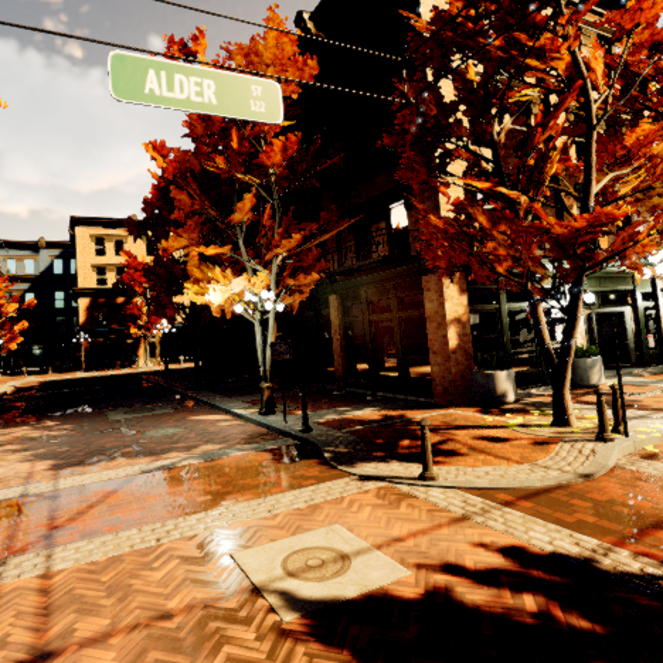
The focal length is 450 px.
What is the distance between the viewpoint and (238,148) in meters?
11.9

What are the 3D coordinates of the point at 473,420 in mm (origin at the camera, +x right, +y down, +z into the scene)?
(3087, 1920, 10622)

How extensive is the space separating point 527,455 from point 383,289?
303 inches

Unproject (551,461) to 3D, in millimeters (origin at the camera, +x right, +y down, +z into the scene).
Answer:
(3393, 1995, 7683)

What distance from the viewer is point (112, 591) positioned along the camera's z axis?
170 inches

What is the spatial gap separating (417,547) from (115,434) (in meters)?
9.40

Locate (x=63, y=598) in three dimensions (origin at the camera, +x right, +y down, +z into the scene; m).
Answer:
(-2.54, 2.51, 4.20)

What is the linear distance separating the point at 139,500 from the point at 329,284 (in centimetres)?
1124

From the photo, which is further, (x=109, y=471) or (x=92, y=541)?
(x=109, y=471)

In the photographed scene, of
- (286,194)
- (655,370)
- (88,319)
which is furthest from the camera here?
(88,319)

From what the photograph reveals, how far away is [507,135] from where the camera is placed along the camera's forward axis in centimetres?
1416

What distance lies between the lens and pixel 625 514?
569 cm

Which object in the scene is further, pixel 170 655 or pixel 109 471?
pixel 109 471

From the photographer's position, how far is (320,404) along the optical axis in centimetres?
1396

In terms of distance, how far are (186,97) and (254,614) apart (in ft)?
15.5

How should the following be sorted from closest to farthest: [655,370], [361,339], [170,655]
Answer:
[170,655], [655,370], [361,339]

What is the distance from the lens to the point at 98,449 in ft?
33.0

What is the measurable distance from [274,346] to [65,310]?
163 ft

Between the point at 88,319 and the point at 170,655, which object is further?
the point at 88,319

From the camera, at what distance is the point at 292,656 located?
3442 mm

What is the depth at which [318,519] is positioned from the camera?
5841 millimetres

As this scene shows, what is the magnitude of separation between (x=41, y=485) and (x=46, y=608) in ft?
14.1

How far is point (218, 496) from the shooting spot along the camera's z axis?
6.73 meters
